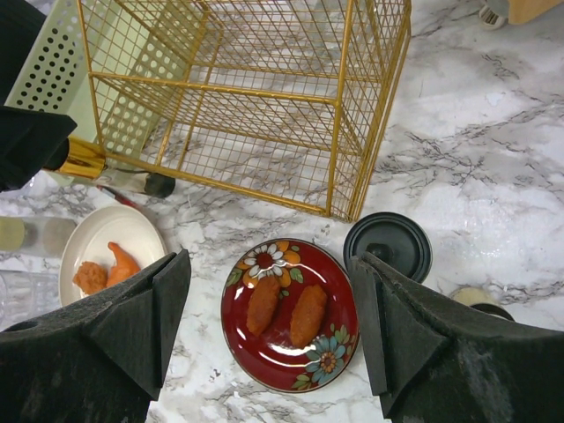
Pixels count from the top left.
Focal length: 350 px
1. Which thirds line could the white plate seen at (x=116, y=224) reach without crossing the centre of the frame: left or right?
left
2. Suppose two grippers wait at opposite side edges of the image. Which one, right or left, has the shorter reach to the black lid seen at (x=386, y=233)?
right
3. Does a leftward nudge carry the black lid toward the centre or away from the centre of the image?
toward the centre
